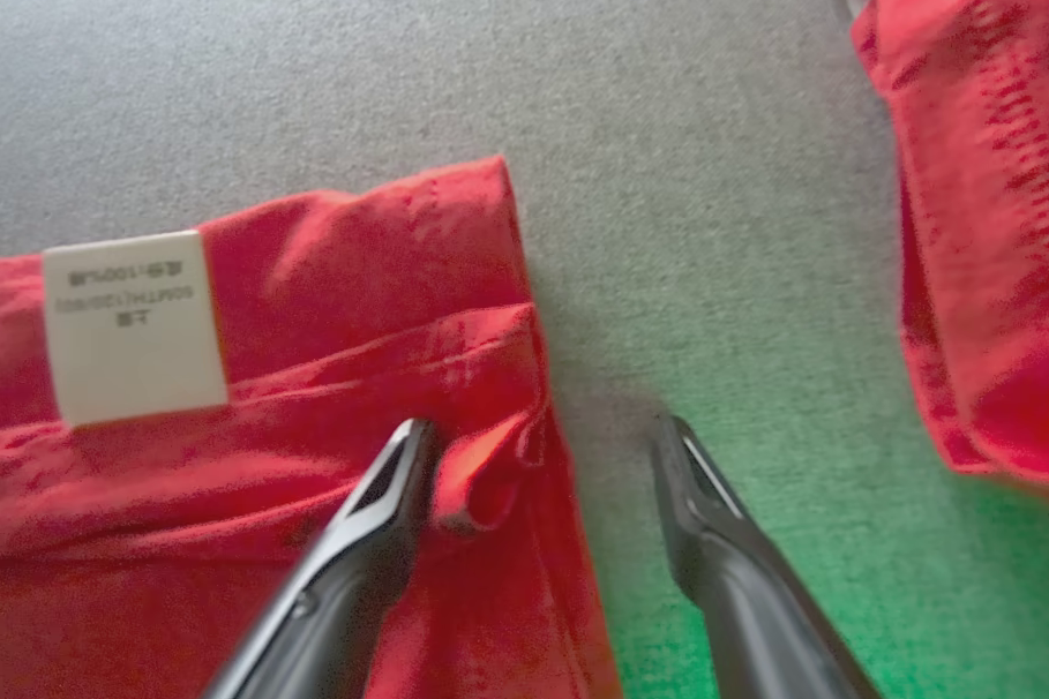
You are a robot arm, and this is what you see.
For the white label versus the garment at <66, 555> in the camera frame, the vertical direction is up.
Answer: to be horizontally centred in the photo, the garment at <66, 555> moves right.
